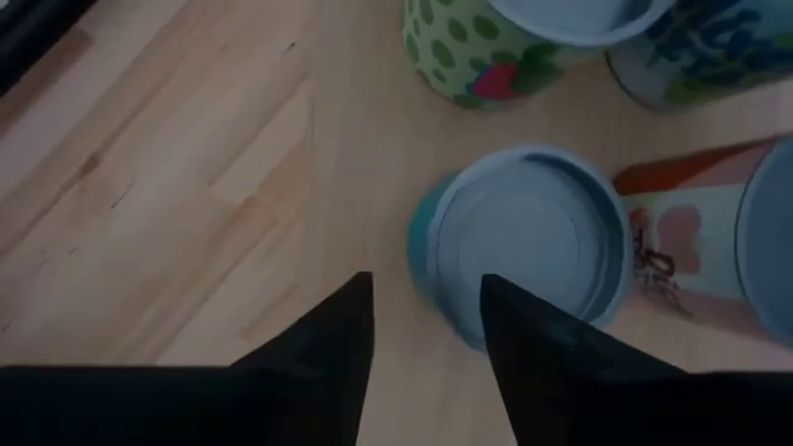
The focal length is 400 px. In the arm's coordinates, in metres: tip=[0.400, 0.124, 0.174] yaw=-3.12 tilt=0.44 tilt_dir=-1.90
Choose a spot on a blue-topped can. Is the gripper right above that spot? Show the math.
Blue-topped can: pixel (714, 50)
Where the gripper would land: (425, 292)
Offset right in the image ≈ 0.086 m
Offset up in the image ≈ 0.072 m
Image right, in the arm's axes = (cos(yaw), sin(yaw)) = (cos(-3.12), sin(-3.12)) = (-1.000, -0.022)
Image up, in the arm's axes = (-sin(yaw), cos(yaw)) = (0.022, -1.000)
Move = offset right · image right + offset up · image up = 0.086 · (-1.000, -0.022) + 0.072 · (0.022, -1.000) = (-0.084, -0.074) m
Target = tip + move = (0.400, 0.124) + (-0.084, -0.074) = (0.316, 0.050) m
Distance to move = √((-0.084)² + (-0.074)²) = 0.112 m
Lined up (within 0.02 m)? 0.112 ≥ 0.02, so no
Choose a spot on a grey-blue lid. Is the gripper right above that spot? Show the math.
Grey-blue lid: pixel (763, 231)
Where the gripper would land: (425, 292)
Offset right in the image ≈ 0.081 m
Offset up in the image ≈ 0.017 m
Image right, in the arm's axes = (cos(yaw), sin(yaw)) = (cos(-3.12), sin(-3.12)) = (-1.000, -0.022)
Image up, in the arm's axes = (-sin(yaw), cos(yaw)) = (0.022, -1.000)
Move = offset right · image right + offset up · image up = 0.081 · (-1.000, -0.022) + 0.017 · (0.022, -1.000) = (-0.081, -0.019) m
Target = tip + move = (0.400, 0.124) + (-0.081, -0.019) = (0.319, 0.105) m
Distance to move = √((-0.081)² + (-0.019)²) = 0.083 m
Lined up (within 0.02 m)? 0.083 ≥ 0.02, so no
